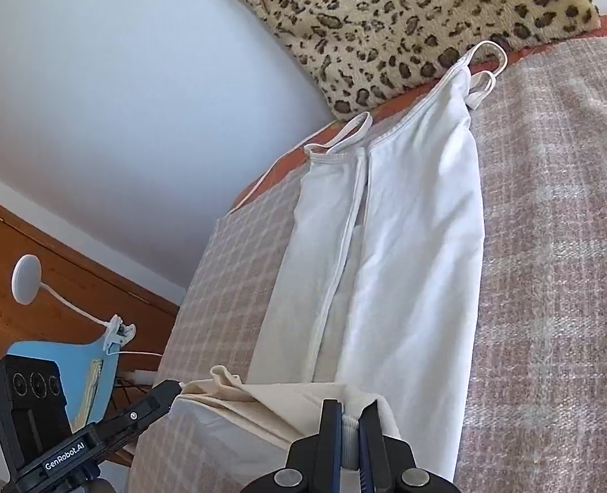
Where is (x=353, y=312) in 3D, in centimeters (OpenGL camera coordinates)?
(3.2, -4.2, -21.9)

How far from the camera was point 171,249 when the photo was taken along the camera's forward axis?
55.59 inches

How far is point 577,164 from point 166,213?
1175 mm

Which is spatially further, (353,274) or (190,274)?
(190,274)

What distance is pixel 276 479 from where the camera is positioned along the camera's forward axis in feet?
0.228

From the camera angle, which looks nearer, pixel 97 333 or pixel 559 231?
pixel 559 231

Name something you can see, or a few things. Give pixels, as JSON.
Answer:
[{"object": "wooden door", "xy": [0, 265]}]

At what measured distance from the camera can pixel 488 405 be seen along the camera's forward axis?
0.126 m

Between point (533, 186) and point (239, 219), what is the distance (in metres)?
0.495

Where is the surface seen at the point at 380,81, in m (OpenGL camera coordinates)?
(0.086, 0.205, -0.385)

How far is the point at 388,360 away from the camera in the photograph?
182 mm

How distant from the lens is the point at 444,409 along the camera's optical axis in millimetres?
138

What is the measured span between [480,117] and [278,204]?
289 millimetres

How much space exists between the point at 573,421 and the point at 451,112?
219 mm

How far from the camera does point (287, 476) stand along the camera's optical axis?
0.232ft

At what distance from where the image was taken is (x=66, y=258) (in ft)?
4.808

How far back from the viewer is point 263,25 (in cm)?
48.2

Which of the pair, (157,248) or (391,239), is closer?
(391,239)
